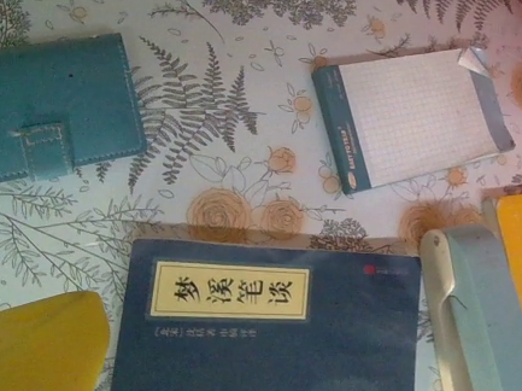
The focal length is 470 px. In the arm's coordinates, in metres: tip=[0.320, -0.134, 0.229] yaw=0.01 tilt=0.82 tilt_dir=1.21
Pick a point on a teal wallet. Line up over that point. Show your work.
Teal wallet: pixel (36, 114)
Where the gripper would land: (211, 293)
Gap right in the image ≈ -0.103 m
Gap up in the image ≈ 0.095 m
Image right, in the arm's axes = (cos(yaw), sin(yaw)) = (cos(0.01), sin(0.01)) = (1.000, 0.010)
Image up, in the arm's axes = (-sin(yaw), cos(yaw)) = (-0.010, 1.000)
Move = gap right × image right + gap up × image up = -0.103 × (1.000, 0.010) + 0.095 × (-0.010, 1.000) = (-0.104, 0.094) m
New position = tip + move = (0.320, -0.134) + (-0.104, 0.094) = (0.216, -0.040) m
Distance to move = √((-0.104)² + 0.094²) = 0.140 m
Lined up already (within 0.02 m)? 0.140 ≥ 0.02, so no
